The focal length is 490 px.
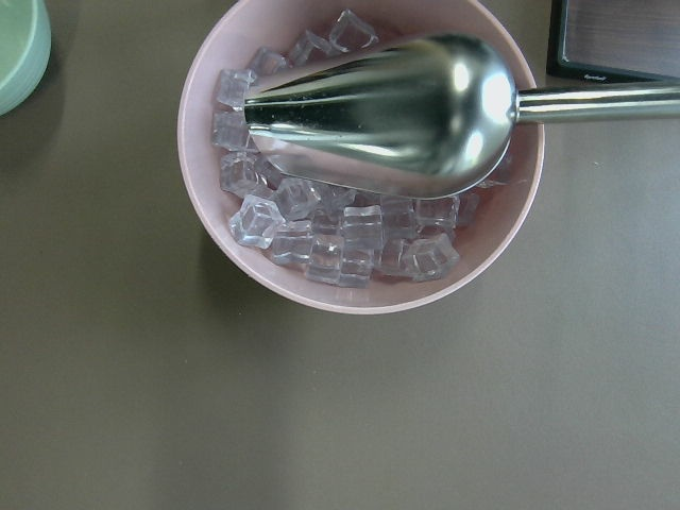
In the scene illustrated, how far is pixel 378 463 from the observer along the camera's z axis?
0.341 m

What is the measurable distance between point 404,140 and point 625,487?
0.960ft

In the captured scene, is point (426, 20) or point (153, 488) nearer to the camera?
point (426, 20)

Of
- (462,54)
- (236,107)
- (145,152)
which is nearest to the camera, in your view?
(462,54)

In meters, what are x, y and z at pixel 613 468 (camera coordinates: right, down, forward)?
(0.193, 0.152, 0.346)

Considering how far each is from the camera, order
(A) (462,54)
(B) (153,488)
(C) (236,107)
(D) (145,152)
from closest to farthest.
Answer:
(A) (462,54), (C) (236,107), (B) (153,488), (D) (145,152)

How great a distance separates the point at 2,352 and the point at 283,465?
21.0 centimetres

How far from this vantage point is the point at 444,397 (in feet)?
1.141

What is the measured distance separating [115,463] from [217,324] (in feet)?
0.379

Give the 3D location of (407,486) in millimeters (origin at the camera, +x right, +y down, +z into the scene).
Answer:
(46, 161, 340)

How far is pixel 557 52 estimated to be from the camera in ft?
1.200

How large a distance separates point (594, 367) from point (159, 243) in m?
0.325

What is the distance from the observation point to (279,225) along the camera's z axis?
0.972ft

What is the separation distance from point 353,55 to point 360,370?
0.207 meters

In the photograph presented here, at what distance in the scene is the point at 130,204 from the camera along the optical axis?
35.4 centimetres

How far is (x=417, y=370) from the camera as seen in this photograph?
1.146ft

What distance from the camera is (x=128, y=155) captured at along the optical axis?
358 mm

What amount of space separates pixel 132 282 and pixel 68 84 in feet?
0.509

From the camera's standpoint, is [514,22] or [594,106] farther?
[514,22]

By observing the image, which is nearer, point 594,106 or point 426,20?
point 594,106

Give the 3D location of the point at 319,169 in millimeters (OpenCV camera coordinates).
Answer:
(-13, -49, 284)

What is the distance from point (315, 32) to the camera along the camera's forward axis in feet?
1.039

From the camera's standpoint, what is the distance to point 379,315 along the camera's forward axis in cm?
35.3
